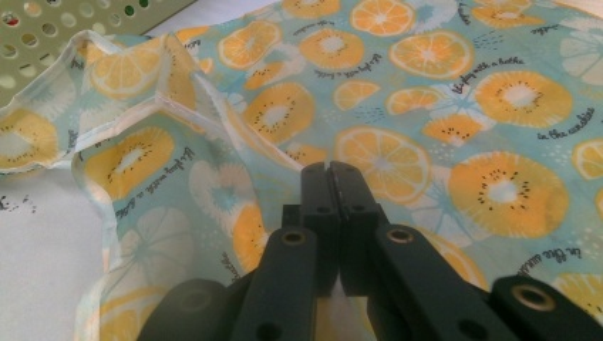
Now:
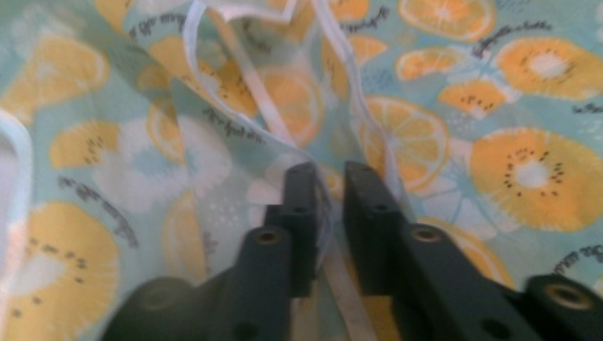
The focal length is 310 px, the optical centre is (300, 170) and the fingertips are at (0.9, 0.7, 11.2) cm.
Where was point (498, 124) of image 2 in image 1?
[475, 150]
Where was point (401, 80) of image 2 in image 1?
[392, 114]
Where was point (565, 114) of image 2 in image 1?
[531, 140]
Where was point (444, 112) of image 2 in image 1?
[427, 144]
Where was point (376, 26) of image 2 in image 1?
[369, 70]
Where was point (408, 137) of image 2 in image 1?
[398, 162]
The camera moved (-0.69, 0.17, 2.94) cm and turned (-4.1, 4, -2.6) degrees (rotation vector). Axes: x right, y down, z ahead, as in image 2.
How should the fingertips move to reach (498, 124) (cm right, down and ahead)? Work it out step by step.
Match in image 1: (475, 150)
Lens distortion: small
Without the rotation = (475, 150) rotated by (4.1, -4, 2.6) degrees = (450, 136)
Disparity in x = 450 - 498 = -48 px
Pixels from centre = 450 - 300 = 150 px
Depth = (focal length * move right - pixels from centre * move ahead) / disparity = (310 * (-0.69) - 150 * 2.94) / (-48) = (-213.9 - 441) / (-48) = -654.9 / (-48) = 13.6 cm
Right of the camera = (x - centre x) * depth / focal length = (498 - 300) * 13.6 / 310 = 8.7 cm
Down from the camera = (y - centre y) * depth / focal length = (124 - 170) * 13.6 / 310 = -2.0 cm
From the fingertips = (right, down, depth) - fingertips = (8.7, -2.0, 13.6) - (0.9, 0.7, 11.2) = (7.8, -2.7, 2.4) cm
Between the fingers? no
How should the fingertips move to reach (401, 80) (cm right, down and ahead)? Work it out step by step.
Match in image 1: (392, 114)
Lens distortion: small
Without the rotation = (392, 114) rotated by (4.1, -4, 2.6) degrees = (373, 96)
Disparity in x = 373 - 401 = -28 px
Pixels from centre = 373 - 300 = 73 px
Depth = (focal length * move right - pixels from centre * move ahead) / disparity = (310 * (-0.69) - 73 * 2.94) / (-28) = (-213.9 - 214.62) / (-28) = -428.52 / (-28) = 15.3 cm
Right of the camera = (x - centre x) * depth / focal length = (401 - 300) * 15.3 / 310 = 5.0 cm
Down from the camera = (y - centre y) * depth / focal length = (80 - 170) * 15.3 / 310 = -4.4 cm
From the fingertips = (right, down, depth) - fingertips = (5.0, -4.4, 15.3) - (0.9, 0.7, 11.2) = (4.1, -5.1, 4.1) cm
Between the fingers? no
